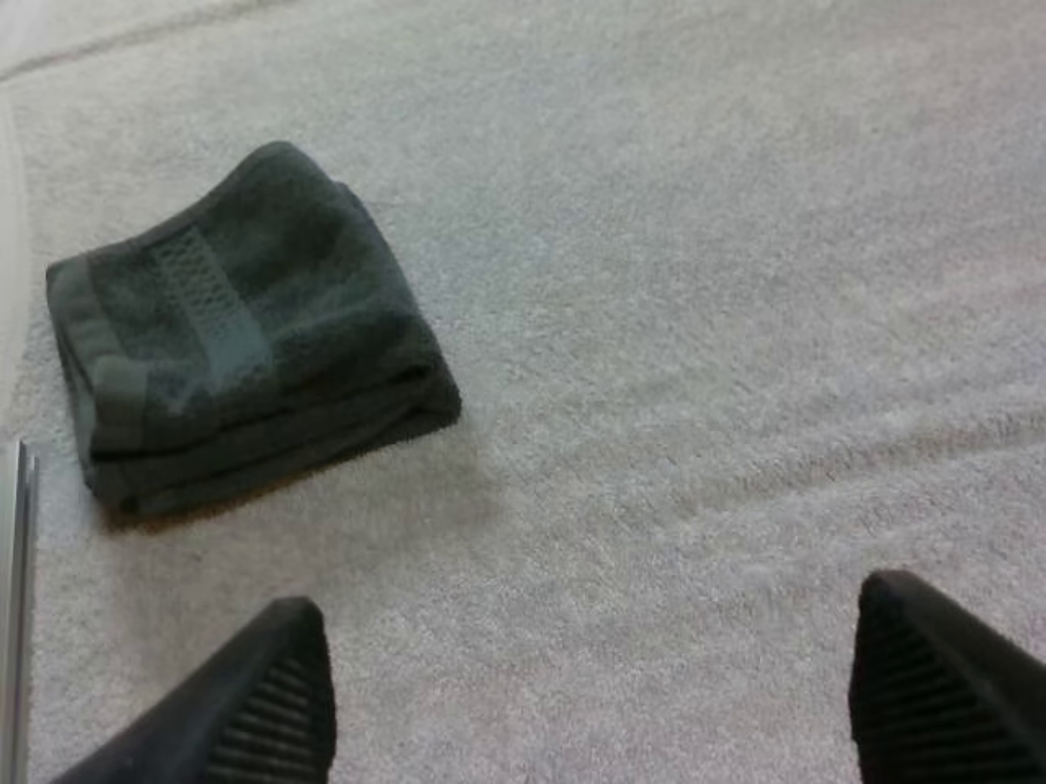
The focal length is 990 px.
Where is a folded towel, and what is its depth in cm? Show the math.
Pixel: (245, 337)
Edge pixels: (66, 383), (402, 270)
Apparent span = √((402 − 66)² + (383 − 270)²) = 354 px
Physical span ≈ 15.1 cm
Depth = focal length × physical span / apparent span = 990 × 15.1 / 354 = 42.2 cm
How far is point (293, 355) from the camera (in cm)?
39.6
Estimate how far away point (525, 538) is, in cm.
39.6
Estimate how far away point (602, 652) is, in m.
0.366
